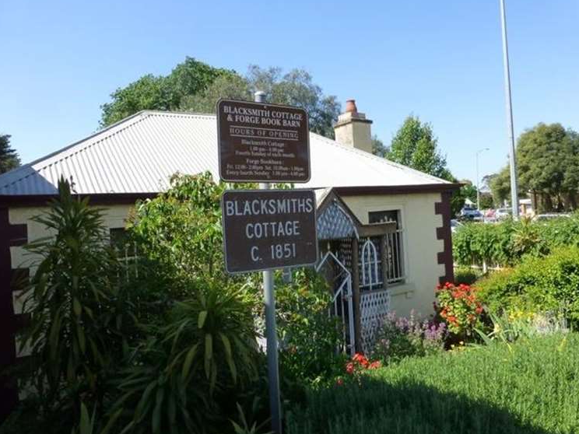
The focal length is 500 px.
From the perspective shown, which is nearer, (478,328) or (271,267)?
(271,267)

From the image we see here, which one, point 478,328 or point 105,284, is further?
point 478,328

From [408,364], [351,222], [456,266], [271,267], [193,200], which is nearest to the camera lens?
[271,267]

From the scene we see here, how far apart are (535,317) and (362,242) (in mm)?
2826

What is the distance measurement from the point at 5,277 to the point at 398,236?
6.70 meters

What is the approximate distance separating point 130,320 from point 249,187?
73.3 inches

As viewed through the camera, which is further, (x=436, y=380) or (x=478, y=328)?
(x=478, y=328)

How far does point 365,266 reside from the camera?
8611 mm

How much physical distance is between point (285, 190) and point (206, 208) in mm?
2485

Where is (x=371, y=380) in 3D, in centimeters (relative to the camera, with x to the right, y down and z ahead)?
(60, 120, 366)

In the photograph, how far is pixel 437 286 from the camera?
32.7 feet

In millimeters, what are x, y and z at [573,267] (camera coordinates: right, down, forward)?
(4341, 765, 7647)

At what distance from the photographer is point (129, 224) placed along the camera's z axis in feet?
18.8

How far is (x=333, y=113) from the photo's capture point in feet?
133

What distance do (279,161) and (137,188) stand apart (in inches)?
175

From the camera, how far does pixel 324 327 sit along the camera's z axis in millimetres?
4942

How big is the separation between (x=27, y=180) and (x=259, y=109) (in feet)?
16.6

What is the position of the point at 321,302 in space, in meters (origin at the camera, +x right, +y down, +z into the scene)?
(0.31, 0.85, 4.94)

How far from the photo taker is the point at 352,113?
12.2 m

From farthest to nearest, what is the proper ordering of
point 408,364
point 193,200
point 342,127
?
point 342,127
point 193,200
point 408,364

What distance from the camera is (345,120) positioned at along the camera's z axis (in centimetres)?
1230

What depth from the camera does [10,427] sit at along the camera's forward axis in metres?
5.05

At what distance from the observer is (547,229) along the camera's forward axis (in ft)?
55.6
